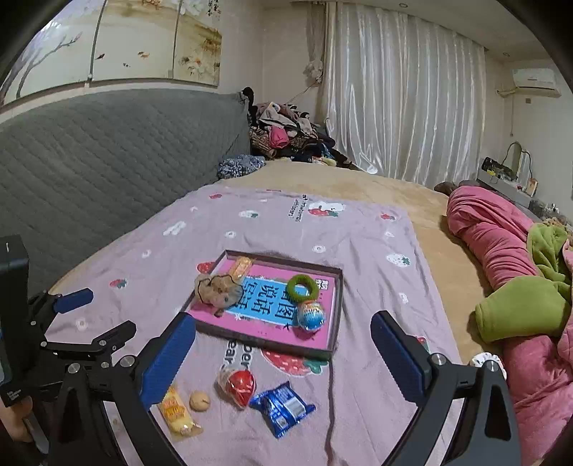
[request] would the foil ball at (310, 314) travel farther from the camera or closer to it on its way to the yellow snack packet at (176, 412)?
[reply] Closer
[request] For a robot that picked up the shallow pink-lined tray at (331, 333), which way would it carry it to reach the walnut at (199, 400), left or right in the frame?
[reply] Left
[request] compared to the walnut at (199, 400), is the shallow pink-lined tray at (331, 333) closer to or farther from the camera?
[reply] Farther
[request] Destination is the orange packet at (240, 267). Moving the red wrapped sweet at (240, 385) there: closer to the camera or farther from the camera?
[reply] Farther
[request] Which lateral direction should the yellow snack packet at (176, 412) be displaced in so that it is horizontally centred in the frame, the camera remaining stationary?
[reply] Right
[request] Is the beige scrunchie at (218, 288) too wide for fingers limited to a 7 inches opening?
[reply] No
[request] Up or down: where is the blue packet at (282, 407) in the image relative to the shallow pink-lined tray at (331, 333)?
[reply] Down
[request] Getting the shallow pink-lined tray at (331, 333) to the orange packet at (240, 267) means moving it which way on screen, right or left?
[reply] Left
